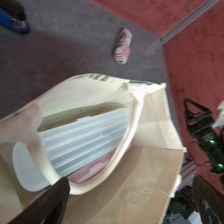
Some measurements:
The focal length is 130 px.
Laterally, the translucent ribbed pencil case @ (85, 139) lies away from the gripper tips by 0.08 meters to the left.
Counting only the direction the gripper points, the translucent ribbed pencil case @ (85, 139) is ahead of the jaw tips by 0.12 meters.
